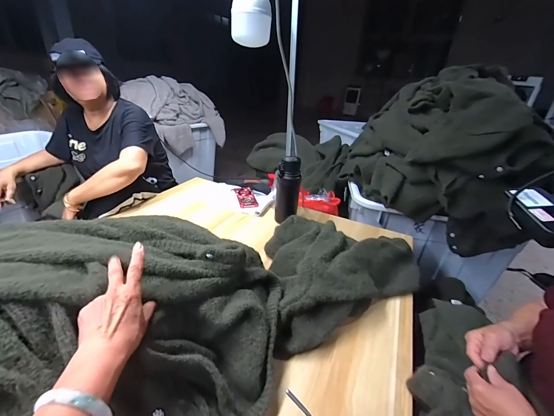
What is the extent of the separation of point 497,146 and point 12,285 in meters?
1.106

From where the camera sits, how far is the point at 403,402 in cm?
47.7

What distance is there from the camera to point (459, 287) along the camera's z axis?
3.397ft

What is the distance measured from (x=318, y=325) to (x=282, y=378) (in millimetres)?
119

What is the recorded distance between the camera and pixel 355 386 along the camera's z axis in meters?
0.488

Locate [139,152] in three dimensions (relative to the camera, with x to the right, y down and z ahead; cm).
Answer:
(-47.8, -19.5, 88.9)

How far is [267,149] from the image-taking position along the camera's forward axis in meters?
1.484

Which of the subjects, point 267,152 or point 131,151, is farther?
point 267,152

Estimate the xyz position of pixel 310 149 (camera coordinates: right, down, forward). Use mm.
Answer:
(177, -313, 1378)

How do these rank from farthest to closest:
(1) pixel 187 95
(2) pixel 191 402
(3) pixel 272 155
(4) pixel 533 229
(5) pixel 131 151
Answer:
(1) pixel 187 95 → (3) pixel 272 155 → (5) pixel 131 151 → (2) pixel 191 402 → (4) pixel 533 229

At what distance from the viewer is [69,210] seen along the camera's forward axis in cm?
85.3

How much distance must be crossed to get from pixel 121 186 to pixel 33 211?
1.638 feet

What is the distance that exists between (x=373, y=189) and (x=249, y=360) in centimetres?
76.2

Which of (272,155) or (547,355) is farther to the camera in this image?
(272,155)

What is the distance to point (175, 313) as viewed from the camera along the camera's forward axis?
447 millimetres

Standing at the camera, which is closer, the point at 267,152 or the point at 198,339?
the point at 198,339

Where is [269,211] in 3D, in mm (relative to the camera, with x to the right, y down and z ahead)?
(-32, 14, 1035)

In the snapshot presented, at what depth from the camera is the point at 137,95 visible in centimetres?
170.9

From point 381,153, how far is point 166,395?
105.3 centimetres

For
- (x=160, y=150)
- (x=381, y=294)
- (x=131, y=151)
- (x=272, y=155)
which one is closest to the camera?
(x=381, y=294)

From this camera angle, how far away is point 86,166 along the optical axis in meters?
1.012

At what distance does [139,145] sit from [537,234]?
1.041m

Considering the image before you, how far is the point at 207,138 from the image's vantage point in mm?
2025
